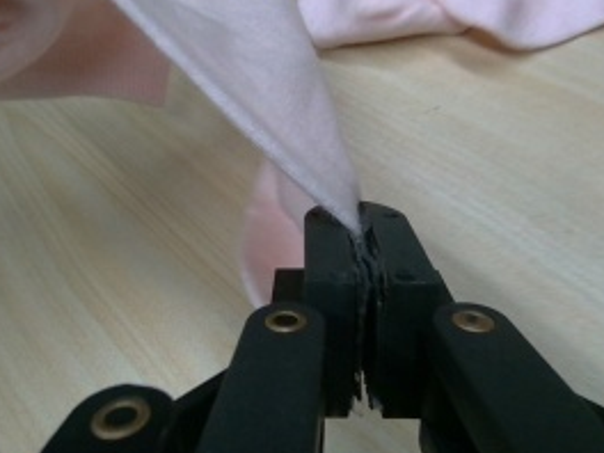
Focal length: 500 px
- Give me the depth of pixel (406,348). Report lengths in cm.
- 7.5 centimetres
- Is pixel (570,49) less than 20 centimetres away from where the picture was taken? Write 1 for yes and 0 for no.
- 1
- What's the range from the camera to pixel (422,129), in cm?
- 15.5 centimetres
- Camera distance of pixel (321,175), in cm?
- 9.8 centimetres
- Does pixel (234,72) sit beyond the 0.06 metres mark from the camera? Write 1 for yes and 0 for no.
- 1
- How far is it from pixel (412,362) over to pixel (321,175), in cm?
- 4.0 centimetres
